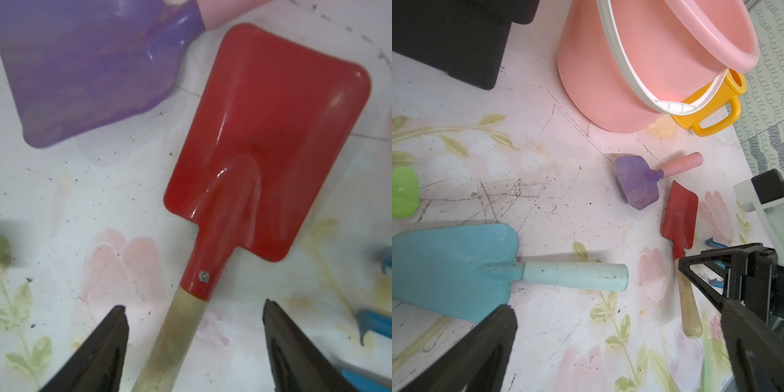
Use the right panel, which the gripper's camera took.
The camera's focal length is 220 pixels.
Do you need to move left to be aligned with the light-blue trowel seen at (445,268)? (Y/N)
Y
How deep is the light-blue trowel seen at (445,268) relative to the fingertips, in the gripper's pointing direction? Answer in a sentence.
In the pointing direction, the distance still to close between the jaws and the light-blue trowel seen at (445,268) is 6.2 centimetres.
